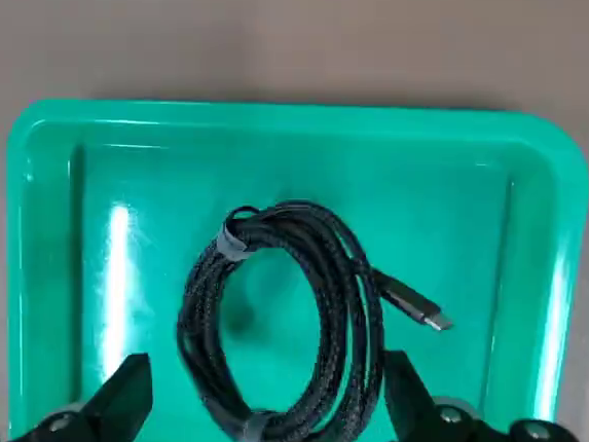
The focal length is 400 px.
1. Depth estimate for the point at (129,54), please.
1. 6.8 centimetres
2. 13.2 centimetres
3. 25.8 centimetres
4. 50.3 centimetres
3
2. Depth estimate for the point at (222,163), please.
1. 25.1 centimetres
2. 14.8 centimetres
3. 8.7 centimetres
1
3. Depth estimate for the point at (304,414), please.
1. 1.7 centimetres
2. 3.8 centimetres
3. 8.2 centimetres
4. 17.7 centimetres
4
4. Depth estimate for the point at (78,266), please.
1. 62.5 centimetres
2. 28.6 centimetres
2
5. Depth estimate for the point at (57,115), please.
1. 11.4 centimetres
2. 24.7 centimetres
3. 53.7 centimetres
2
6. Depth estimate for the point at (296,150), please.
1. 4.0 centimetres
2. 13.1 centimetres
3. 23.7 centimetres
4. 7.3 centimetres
3
